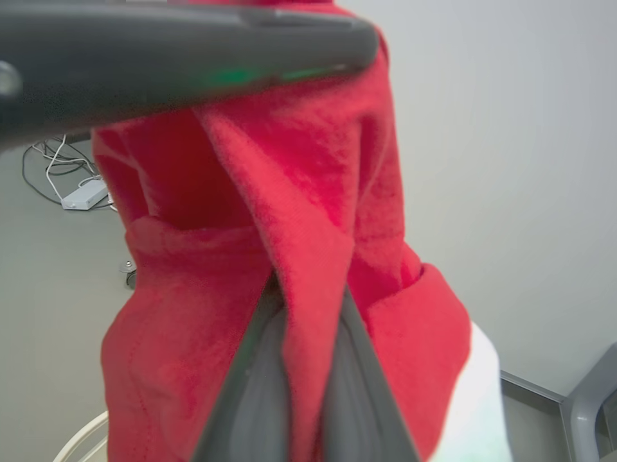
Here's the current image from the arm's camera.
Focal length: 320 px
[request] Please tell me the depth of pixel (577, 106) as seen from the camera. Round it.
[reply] Approx. 39 centimeters
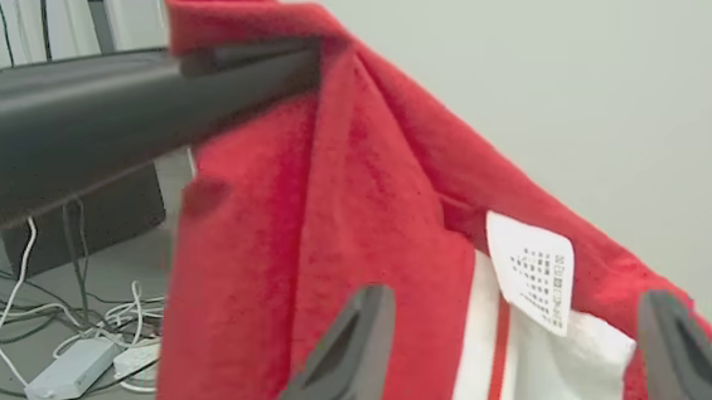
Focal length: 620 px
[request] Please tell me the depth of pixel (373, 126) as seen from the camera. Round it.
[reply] Approx. 14 centimeters
